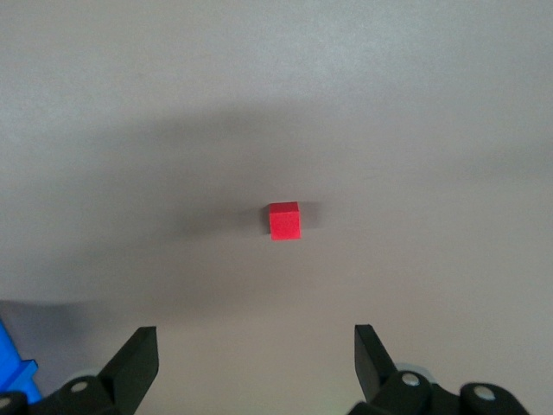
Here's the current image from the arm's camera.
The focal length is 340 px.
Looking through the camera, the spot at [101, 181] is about 41 cm away.
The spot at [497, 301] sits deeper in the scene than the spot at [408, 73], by 11 cm.
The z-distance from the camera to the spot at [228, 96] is 38 cm.
